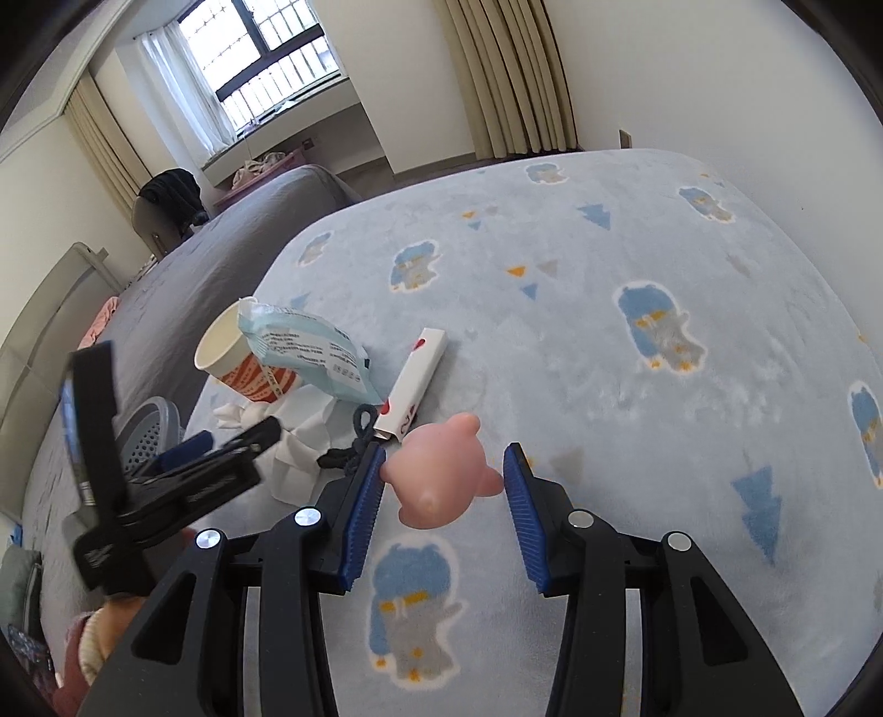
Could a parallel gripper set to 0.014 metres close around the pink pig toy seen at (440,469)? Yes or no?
no
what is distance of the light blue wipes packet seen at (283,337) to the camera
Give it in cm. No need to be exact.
Around 19 centimetres.
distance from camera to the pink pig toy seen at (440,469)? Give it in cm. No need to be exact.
I'd estimate 10 centimetres.
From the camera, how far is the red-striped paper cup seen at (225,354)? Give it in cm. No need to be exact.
I'd say 20 centimetres.
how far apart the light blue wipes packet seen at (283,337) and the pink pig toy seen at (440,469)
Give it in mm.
Just about 145 millimetres.
